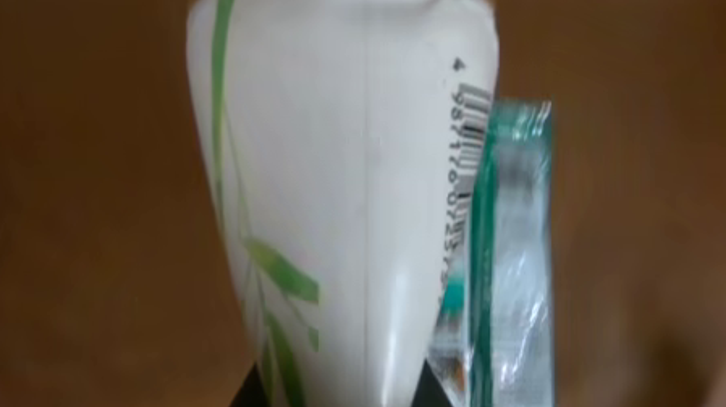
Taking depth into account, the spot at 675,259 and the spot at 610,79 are 6.5 inches apart.
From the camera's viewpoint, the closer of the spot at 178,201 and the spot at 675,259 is the spot at 178,201.
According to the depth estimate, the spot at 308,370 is 2.7 inches from the camera.
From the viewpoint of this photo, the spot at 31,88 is 12.6 inches away.
